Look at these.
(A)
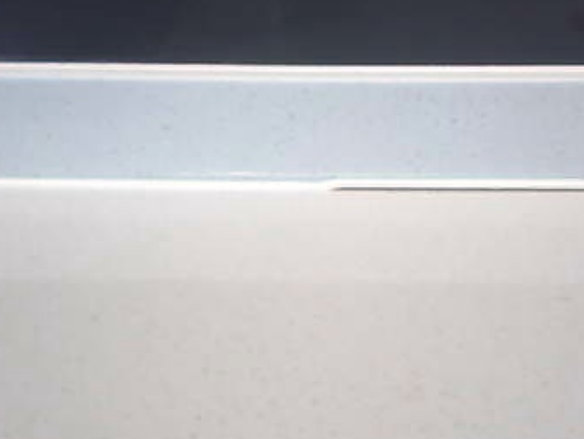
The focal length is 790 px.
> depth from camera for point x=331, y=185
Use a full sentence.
Point x=331, y=185 sits 38.9 cm from the camera.
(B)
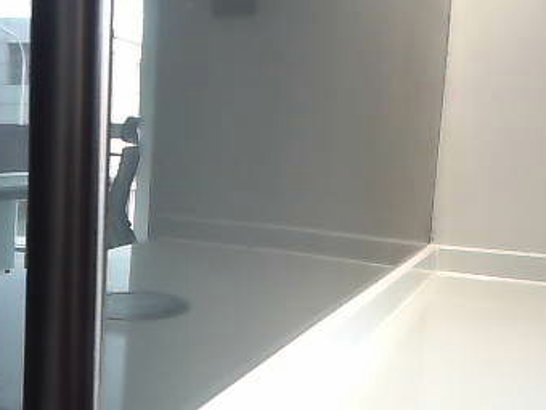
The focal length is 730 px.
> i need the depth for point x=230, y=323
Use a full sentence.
The distance from the camera to point x=230, y=323 is 54.8 cm.
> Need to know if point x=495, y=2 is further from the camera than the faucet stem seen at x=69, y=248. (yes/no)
yes
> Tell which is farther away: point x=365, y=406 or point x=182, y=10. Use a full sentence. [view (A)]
Seen from the camera, of point x=365, y=406 and point x=182, y=10 the further one is point x=182, y=10.
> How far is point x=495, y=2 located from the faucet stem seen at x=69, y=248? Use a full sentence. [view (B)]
The distance from point x=495, y=2 to the faucet stem seen at x=69, y=248 is 128.2 cm.
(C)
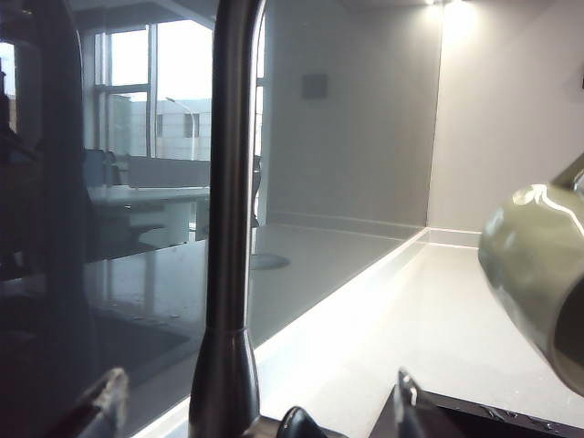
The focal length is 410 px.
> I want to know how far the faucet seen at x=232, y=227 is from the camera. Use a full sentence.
The scene depth at the faucet seen at x=232, y=227 is 21.9 cm.
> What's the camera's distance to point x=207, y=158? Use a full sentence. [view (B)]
The picture puts point x=207, y=158 at a depth of 49.6 cm.
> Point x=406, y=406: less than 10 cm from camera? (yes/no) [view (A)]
no
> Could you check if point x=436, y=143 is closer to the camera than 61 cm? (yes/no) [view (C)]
no
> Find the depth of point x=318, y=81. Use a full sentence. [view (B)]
The distance from the camera to point x=318, y=81 is 70.8 cm.
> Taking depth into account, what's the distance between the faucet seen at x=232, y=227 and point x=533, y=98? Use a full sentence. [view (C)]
The vector from the faucet seen at x=232, y=227 to point x=533, y=98 has a length of 128.5 cm.
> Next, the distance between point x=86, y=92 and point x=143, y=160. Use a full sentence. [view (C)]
The segment joining point x=86, y=92 and point x=143, y=160 has a length of 5.4 cm.
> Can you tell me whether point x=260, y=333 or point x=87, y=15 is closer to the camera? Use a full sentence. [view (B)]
In the comparison between point x=260, y=333 and point x=87, y=15, the closer to the camera is point x=87, y=15.
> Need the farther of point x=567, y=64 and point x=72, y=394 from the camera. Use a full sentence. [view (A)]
Of the two, point x=567, y=64 and point x=72, y=394, the farther is point x=567, y=64.
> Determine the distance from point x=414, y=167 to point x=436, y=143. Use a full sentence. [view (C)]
distance from point x=414, y=167 to point x=436, y=143 is roughly 31.0 cm
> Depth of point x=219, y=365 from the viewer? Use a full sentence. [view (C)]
By my estimate, point x=219, y=365 is 22.7 cm from the camera.
